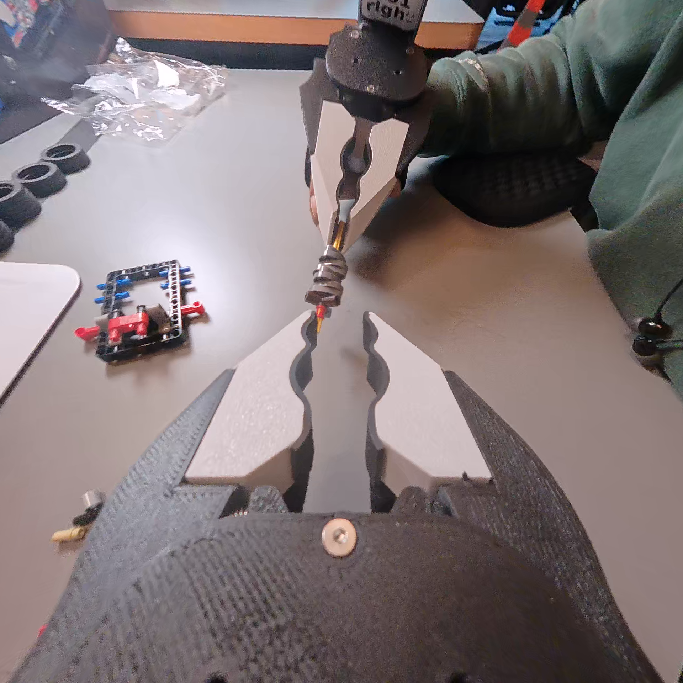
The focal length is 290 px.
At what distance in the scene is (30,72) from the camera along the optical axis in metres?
0.370

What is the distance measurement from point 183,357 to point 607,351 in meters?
0.319

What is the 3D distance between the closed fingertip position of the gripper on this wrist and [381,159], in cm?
12.6

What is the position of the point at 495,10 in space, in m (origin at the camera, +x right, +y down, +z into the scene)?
(1.299, -2.786, 2.415)

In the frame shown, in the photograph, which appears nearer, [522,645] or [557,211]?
[522,645]

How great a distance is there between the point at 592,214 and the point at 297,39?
0.549 m

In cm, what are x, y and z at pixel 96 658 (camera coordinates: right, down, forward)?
(-3.2, 4.2, 3.8)

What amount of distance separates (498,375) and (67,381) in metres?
0.301

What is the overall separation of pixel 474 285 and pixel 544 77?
0.239m

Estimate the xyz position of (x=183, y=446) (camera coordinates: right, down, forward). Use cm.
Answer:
(-3.9, 2.6, 7.0)

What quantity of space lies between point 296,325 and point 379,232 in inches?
8.19

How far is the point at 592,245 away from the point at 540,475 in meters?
0.313

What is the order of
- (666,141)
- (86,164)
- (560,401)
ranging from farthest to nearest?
(86,164)
(666,141)
(560,401)

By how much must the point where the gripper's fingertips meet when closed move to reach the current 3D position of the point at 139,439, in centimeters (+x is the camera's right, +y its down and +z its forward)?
(-12.5, 7.5, 2.4)

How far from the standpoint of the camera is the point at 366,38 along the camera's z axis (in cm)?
20.2

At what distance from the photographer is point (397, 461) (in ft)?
0.223

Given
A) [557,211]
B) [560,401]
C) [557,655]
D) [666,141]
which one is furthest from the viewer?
[557,211]

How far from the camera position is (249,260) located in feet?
0.864

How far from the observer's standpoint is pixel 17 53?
1.163 ft

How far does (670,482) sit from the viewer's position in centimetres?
17.1

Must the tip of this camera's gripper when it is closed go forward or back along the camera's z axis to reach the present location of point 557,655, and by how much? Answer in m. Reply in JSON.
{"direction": "back", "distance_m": 0.114}

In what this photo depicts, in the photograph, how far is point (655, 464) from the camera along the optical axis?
0.176m

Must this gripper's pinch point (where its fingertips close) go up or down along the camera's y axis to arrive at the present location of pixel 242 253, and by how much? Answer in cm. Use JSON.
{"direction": "up", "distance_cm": 6.7}

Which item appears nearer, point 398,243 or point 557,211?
point 398,243

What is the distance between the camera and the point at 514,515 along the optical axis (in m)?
0.057

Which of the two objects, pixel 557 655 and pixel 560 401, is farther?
pixel 560 401

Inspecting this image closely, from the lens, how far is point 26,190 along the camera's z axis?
0.282 m
